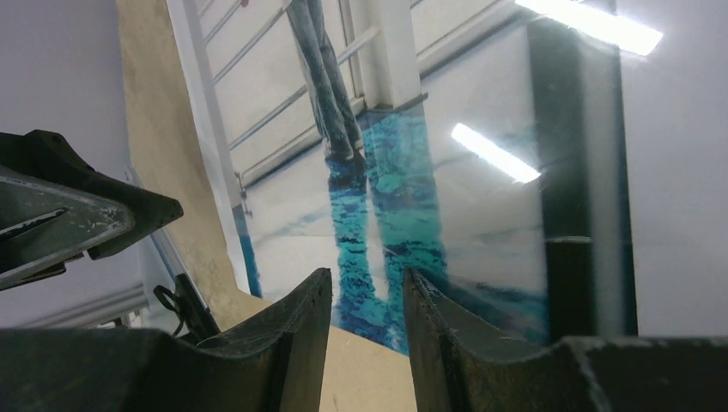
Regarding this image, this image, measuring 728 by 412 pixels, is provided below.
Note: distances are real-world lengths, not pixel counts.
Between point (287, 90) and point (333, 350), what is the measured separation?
0.148m

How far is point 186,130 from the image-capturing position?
311 mm

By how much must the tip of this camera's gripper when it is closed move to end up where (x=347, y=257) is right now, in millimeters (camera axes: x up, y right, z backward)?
(3, -10, -37)

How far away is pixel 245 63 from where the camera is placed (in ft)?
0.689

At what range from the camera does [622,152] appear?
9.2cm

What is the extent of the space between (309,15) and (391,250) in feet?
0.355

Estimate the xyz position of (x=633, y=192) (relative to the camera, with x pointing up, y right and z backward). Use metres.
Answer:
(0.005, 0.066, -0.093)

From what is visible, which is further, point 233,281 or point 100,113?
point 100,113

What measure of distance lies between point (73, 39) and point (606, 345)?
0.525 metres

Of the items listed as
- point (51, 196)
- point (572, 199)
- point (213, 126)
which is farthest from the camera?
point (213, 126)

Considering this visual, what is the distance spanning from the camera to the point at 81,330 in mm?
34

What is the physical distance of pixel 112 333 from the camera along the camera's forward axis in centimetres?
3.3

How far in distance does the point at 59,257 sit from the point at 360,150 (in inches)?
7.17

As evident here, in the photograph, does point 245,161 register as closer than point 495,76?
No

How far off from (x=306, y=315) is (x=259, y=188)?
156mm

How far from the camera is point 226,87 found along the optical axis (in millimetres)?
234

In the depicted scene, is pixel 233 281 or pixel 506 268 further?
pixel 233 281

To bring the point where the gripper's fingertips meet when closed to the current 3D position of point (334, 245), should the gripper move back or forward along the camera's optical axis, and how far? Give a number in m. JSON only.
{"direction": "forward", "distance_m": 0.043}

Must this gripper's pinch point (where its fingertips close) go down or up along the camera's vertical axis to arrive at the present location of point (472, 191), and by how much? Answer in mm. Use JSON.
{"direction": "up", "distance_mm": 33}

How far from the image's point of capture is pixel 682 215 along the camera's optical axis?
87 millimetres

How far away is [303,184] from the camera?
0.648 feet

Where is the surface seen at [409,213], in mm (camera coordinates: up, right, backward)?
(-1, 15, -148)

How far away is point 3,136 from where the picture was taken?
24.3 cm

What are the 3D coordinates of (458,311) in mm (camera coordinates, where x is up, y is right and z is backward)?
(-26, 22, -96)

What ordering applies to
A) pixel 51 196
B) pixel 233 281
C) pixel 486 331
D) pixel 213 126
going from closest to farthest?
pixel 486 331
pixel 51 196
pixel 213 126
pixel 233 281

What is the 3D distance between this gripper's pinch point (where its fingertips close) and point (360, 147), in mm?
54

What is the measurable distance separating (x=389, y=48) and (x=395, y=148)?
3.6cm
